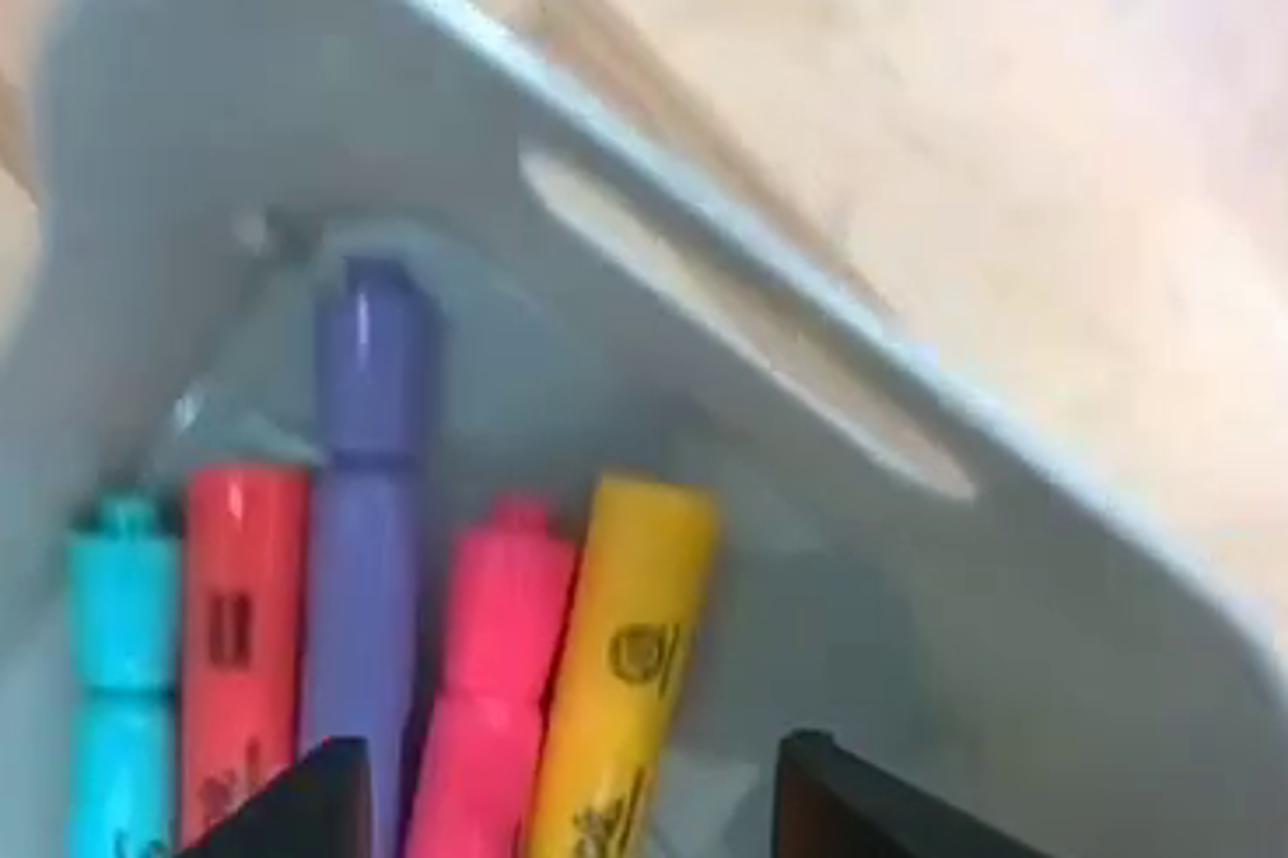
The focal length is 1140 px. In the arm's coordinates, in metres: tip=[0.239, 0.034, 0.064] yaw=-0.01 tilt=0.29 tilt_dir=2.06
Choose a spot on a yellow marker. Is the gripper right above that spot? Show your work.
Yellow marker: pixel (649, 544)
Spot straight below the gripper: (612, 691)
Error right in the picture ≈ 0.005 m
Error up in the picture ≈ 0.021 m
Picture right, in the arm's axes = (cos(yaw), sin(yaw)) = (cos(-0.01), sin(-0.01)) = (1.000, -0.010)
Picture up, in the arm's axes = (-sin(yaw), cos(yaw)) = (0.010, 1.000)
Move = error right × picture right + error up × picture up = 0.005 × (1.000, -0.010) + 0.021 × (0.010, 1.000) = (0.005, 0.021) m
New position = tip + move = (0.239, 0.034) + (0.005, 0.021) = (0.244, 0.055) m
Length of the move = √(0.005² + 0.021²) = 0.022 m
Lined up (within 0.02 m)? 0.022 ≥ 0.02, so no
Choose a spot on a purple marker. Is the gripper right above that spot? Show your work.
Purple marker: pixel (376, 316)
Spot straight below the gripper: (612, 691)
Error right in the picture ≈ -0.035 m
Error up in the picture ≈ 0.053 m
Picture right, in the arm's axes = (cos(yaw), sin(yaw)) = (cos(-0.01), sin(-0.01)) = (1.000, -0.010)
Picture up, in the arm's axes = (-sin(yaw), cos(yaw)) = (0.010, 1.000)
Move = error right × picture right + error up × picture up = -0.035 × (1.000, -0.010) + 0.053 × (0.010, 1.000) = (-0.034, 0.053) m
New position = tip + move = (0.239, 0.034) + (-0.034, 0.053) = (0.205, 0.087) m
Length of the move = √((-0.034)² + 0.053²) = 0.063 m
Lined up (within 0.02 m)? 0.063 ≥ 0.02, so no
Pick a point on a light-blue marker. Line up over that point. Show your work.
Light-blue marker: pixel (120, 551)
Spot straight below the gripper: (612, 691)
Error right in the picture ≈ -0.073 m
Error up in the picture ≈ 0.019 m
Picture right, in the arm's axes = (cos(yaw), sin(yaw)) = (cos(-0.01), sin(-0.01)) = (1.000, -0.010)
Picture up, in the arm's axes = (-sin(yaw), cos(yaw)) = (0.010, 1.000)
Move = error right × picture right + error up × picture up = -0.073 × (1.000, -0.010) + 0.019 × (0.010, 1.000) = (-0.073, 0.020) m
New position = tip + move = (0.239, 0.034) + (-0.073, 0.020) = (0.166, 0.054) m
Length of the move = √((-0.073)² + 0.020²) = 0.076 m
Lined up before moving (within 0.02 m)? 0.076 ≥ 0.02, so no
